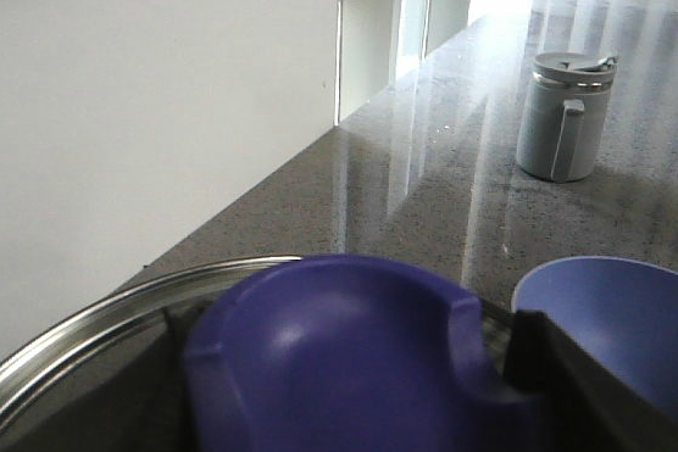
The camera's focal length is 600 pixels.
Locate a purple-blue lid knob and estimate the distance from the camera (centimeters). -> column 345, row 386, 9.3 centimeters
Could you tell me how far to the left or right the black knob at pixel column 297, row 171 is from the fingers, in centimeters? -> This photo doesn't show any black knob.
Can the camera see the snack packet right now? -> nope
